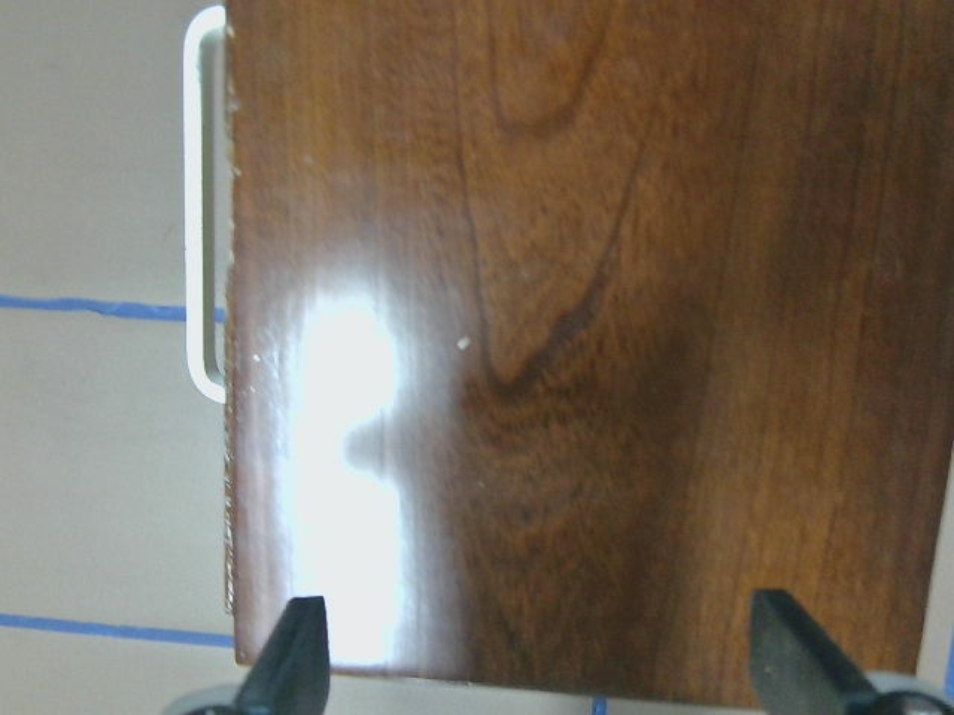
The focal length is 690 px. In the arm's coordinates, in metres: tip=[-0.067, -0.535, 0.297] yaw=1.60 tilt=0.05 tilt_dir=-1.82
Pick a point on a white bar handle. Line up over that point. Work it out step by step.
White bar handle: pixel (206, 30)
Spot straight below the gripper: (529, 491)
Offset right in the image ≈ -0.132 m
Offset up in the image ≈ 0.184 m
Image right, in the arm's axes = (cos(yaw), sin(yaw)) = (cos(1.60), sin(1.60)) = (-0.029, 1.000)
Image up, in the arm's axes = (-sin(yaw), cos(yaw)) = (-1.000, -0.029)
Move = offset right * image right + offset up * image up = -0.132 * (-0.029, 1.000) + 0.184 * (-1.000, -0.029) = (-0.180, -0.137) m
Target = tip + move = (-0.067, -0.535) + (-0.180, -0.137) = (-0.247, -0.672) m
Length of the move = sqrt((-0.180)^2 + (-0.137)^2) = 0.226 m
Lined up to begin with (within 0.02 m)? 0.226 >= 0.02, so no
